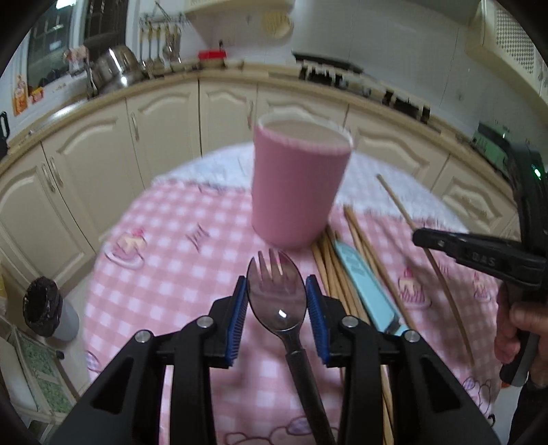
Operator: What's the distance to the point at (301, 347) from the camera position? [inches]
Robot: Its depth is about 4.1in.
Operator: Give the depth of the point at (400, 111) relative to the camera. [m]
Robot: I'd estimate 0.631m.
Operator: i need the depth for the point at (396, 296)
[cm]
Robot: Roughly 17.7cm.
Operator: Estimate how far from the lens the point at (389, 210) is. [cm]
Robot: The depth is 27.4cm.
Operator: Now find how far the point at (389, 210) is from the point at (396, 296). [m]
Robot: Just about 0.143m.
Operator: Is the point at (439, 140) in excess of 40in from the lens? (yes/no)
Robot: no
